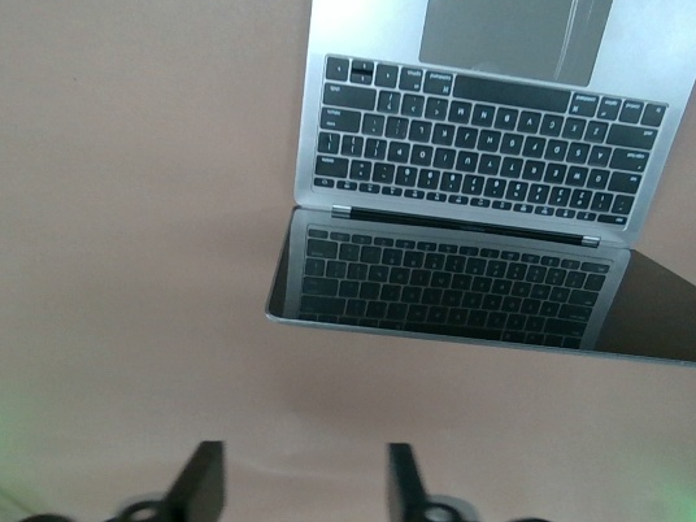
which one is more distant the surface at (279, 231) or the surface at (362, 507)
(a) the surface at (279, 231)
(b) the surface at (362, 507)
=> b
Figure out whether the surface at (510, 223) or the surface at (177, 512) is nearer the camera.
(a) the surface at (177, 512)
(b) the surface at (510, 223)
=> a
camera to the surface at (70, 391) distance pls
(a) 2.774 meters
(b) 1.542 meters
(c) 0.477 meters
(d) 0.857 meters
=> c
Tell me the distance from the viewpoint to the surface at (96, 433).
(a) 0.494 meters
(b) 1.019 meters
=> a
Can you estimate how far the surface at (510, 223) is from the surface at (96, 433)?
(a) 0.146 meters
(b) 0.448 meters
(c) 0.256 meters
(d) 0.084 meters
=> b
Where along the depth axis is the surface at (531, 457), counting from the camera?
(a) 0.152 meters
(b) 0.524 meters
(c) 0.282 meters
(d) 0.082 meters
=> b
